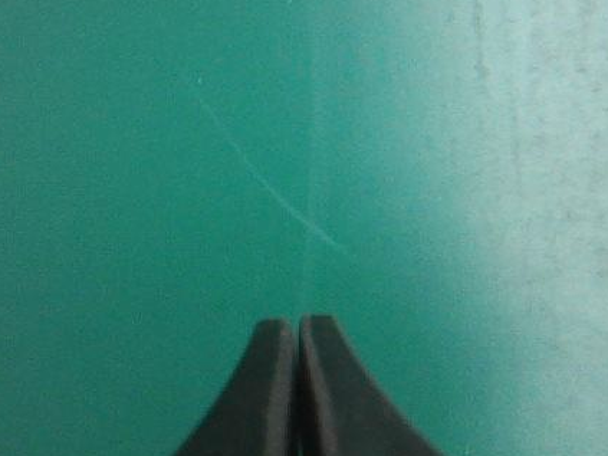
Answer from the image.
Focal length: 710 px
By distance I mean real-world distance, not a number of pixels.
[request] From the spot at pixel (364, 56), how far is the spot at pixel (53, 402)?
[reply] ~19.8 centimeters.
[request] how far the spot at pixel (249, 286) from the spot at pixel (296, 202)
[reply] ~4.0 centimeters.
[request] How far does the camera sit from the spot at pixel (53, 402)?
[reply] ~31.1 centimeters.
[request] If you measured straight from the spot at pixel (498, 276) to the spot at pixel (275, 258) with a ruler, what would you get?
[reply] ~8.8 centimeters.
[request] Guess how far the spot at pixel (0, 17) is from the lens.
[reply] ~32.6 centimeters.
[request] Let me know the depth of the spot at pixel (249, 286).
[reply] ~29.6 centimeters.
